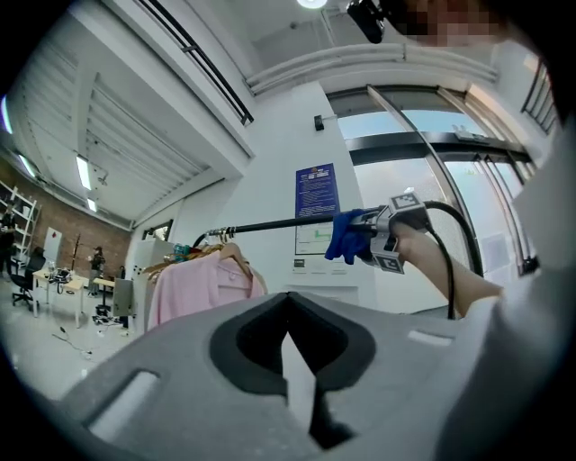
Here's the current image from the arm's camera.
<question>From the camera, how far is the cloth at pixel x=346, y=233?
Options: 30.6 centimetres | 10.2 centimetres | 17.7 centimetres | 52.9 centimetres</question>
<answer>30.6 centimetres</answer>
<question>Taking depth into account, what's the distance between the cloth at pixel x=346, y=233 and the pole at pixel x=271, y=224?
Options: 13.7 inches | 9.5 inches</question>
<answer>9.5 inches</answer>
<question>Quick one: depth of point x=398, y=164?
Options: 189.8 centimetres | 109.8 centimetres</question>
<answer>109.8 centimetres</answer>
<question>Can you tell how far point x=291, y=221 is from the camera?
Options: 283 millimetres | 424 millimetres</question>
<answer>424 millimetres</answer>
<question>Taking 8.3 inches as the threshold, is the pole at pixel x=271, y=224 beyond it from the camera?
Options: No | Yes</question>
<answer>Yes</answer>
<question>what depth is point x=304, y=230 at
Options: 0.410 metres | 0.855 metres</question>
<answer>0.855 metres</answer>
